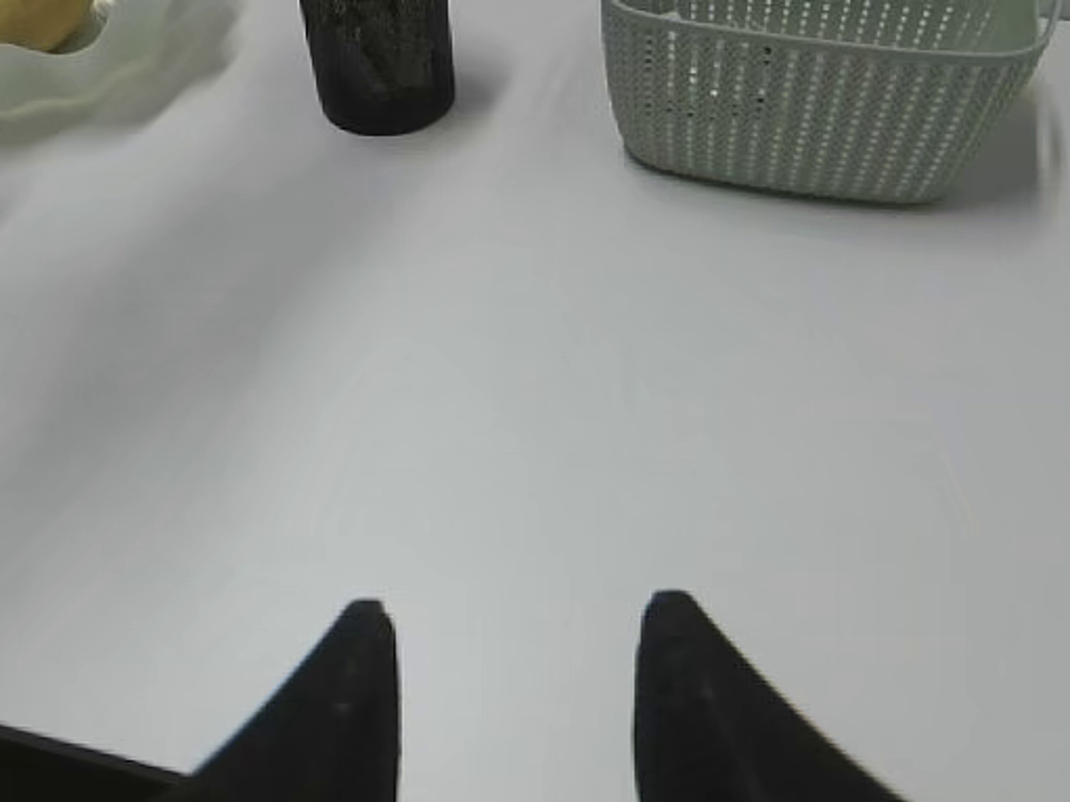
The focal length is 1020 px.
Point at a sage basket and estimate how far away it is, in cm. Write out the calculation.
Pixel: (836, 99)
Opposite edges: (612, 101), (1012, 101)
Size in pixels = 1012 - 612 = 400 px
Physical size: about 17.9 cm
Distance = focal length * physical size / size in pixels = 1020 * 17.9 / 400 = 45.6 cm
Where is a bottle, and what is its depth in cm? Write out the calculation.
Pixel: (382, 51)
Opposite edges: (315, 68), (453, 68)
Size in pixels = 453 - 315 = 138 px
Physical size: about 7.2 cm
Distance = focal length * physical size / size in pixels = 1020 * 7.2 / 138 = 53.2 cm
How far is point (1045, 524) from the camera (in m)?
0.390
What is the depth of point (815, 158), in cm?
48.7
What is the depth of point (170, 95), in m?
0.576
